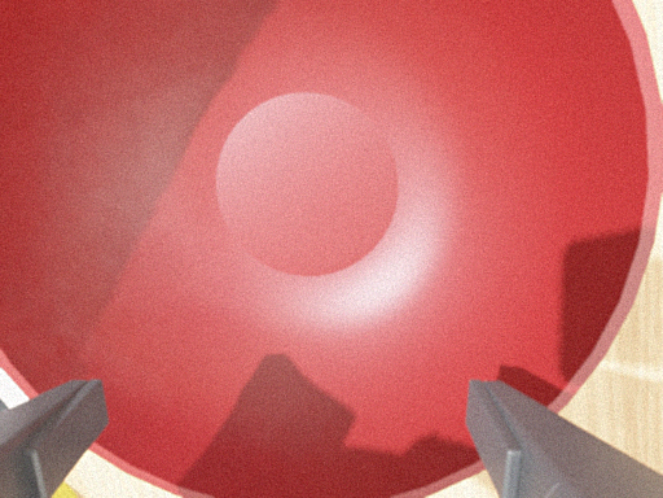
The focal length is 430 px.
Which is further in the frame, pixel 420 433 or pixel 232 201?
pixel 232 201

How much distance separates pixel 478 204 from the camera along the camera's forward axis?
12.8 cm

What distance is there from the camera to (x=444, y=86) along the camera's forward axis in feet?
0.40

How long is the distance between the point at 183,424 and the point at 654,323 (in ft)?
0.53

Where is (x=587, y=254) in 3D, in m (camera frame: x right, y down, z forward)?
(0.059, 0.001, 0.100)

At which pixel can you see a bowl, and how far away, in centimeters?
(319,225), 14.5 centimeters

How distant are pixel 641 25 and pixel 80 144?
5.17 inches

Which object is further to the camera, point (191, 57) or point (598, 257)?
point (191, 57)

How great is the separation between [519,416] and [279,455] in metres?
0.07

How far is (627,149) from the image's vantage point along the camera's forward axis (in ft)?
0.28

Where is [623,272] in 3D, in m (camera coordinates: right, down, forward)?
(0.061, 0.005, 0.090)

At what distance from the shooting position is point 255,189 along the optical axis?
0.14 meters

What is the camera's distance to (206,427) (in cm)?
12.4

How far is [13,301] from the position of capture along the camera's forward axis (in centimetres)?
10.6

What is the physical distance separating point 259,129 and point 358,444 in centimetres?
9.9

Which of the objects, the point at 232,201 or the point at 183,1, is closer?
the point at 183,1

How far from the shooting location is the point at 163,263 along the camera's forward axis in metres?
0.14

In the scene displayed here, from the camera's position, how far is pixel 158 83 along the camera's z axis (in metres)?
0.12
